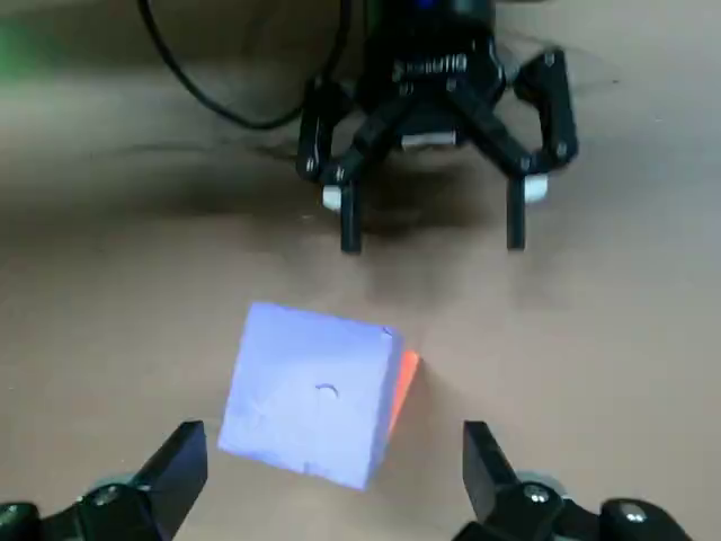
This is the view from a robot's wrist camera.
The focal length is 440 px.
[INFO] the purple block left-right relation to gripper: Left.
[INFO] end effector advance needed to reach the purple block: 3.0 cm.
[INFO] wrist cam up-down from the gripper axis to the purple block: Up: 0.8 cm.
